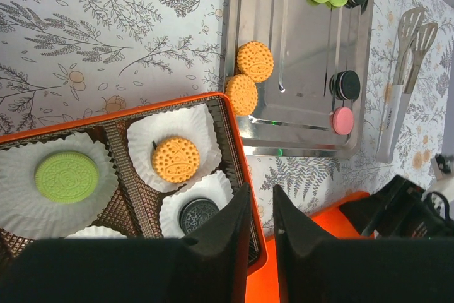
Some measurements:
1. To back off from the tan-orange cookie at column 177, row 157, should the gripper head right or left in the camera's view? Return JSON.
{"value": "right"}
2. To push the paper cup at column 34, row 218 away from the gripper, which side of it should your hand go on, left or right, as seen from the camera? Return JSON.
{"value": "right"}
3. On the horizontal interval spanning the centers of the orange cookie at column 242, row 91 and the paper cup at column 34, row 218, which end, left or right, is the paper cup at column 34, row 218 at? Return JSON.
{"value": "left"}
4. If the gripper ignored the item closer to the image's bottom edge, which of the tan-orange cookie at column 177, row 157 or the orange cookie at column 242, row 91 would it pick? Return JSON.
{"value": "the orange cookie"}
